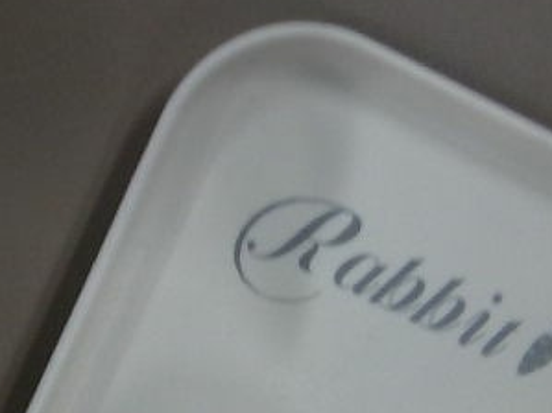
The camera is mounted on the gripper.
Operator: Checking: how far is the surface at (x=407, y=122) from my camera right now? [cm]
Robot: 21.3 cm
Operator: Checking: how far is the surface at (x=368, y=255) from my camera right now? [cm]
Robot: 21.5 cm
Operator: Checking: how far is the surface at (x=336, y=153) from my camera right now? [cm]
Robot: 21.1 cm
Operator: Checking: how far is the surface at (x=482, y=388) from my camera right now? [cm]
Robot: 22.5 cm
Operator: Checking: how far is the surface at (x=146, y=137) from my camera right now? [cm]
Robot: 20.4 cm
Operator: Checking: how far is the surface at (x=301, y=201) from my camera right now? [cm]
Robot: 21.1 cm
